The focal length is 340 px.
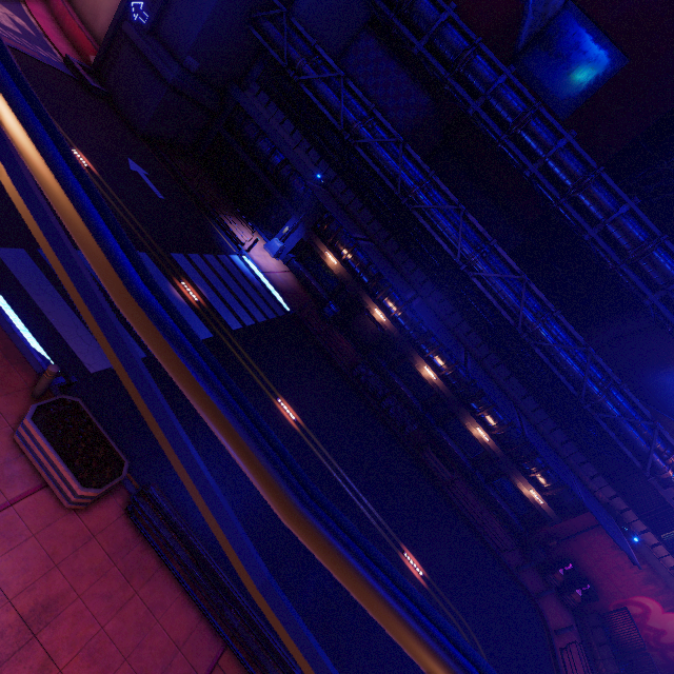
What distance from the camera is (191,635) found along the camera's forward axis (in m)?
6.94

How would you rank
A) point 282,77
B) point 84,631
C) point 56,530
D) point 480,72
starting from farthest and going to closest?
point 282,77 → point 480,72 → point 56,530 → point 84,631

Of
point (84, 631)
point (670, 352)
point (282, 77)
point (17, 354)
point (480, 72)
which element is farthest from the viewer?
point (670, 352)

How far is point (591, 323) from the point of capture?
3002 cm

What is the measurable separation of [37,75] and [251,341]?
17.2 metres

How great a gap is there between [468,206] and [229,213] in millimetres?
20004

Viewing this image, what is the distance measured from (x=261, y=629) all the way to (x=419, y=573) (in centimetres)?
902

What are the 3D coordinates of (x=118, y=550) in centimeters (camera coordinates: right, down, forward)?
(-452, 441, 698)

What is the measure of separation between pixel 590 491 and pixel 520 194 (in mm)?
22813

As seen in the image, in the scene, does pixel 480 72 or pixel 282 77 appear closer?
pixel 480 72

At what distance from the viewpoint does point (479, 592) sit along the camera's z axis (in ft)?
51.5

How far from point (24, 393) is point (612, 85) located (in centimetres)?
3831

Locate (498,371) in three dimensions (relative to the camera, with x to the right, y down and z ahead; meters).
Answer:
(9.92, 2.10, 20.67)

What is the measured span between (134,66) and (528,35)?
27.6 metres

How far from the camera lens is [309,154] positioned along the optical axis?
71.3 ft

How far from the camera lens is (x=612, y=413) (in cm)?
1789

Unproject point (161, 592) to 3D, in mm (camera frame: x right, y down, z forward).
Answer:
(-3665, 5337, 7043)

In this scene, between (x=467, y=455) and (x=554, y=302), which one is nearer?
(x=467, y=455)

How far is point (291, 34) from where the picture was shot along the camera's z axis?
2022 centimetres

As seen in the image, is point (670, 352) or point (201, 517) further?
point (670, 352)

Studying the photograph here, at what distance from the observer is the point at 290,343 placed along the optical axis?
17734mm

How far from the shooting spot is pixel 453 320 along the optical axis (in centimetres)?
2094

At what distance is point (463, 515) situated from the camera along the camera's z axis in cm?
1927
